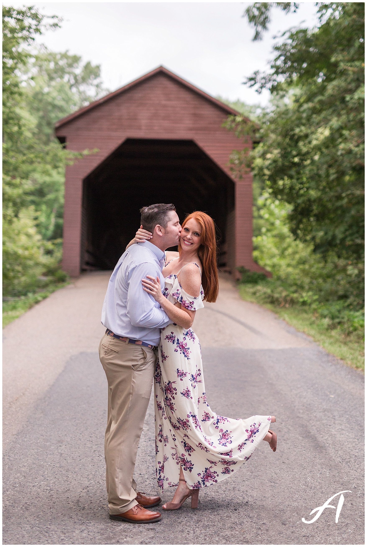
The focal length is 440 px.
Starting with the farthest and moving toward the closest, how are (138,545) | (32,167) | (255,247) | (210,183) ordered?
(255,247)
(210,183)
(32,167)
(138,545)

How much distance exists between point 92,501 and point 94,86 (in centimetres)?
4844

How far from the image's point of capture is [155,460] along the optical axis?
332cm

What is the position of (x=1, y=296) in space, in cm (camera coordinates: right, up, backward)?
(-505, -64, -1236)

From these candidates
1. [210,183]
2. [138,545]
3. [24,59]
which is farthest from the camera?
[210,183]

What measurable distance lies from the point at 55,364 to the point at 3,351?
4.02 feet

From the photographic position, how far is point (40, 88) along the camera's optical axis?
34812 mm

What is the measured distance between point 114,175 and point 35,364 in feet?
54.0

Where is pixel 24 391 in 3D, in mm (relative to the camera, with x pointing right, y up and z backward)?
(-1967, -1467, -5508)

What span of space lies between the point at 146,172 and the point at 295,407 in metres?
17.9

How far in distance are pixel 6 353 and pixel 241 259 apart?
10.1 m

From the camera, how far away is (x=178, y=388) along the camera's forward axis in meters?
2.88

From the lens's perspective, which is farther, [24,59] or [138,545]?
[24,59]

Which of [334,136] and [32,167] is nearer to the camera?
[334,136]

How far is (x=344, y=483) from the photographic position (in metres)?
3.38

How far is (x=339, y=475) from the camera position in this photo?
351 cm

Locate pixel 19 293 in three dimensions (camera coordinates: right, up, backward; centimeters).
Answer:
(-491, -60, -1332)

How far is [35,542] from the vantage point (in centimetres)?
255

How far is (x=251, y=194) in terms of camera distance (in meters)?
16.1

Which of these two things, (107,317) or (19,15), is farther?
(19,15)

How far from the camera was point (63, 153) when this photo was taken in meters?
14.0

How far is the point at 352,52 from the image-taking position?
9375 millimetres

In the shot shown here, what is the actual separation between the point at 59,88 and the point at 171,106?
27.6 meters
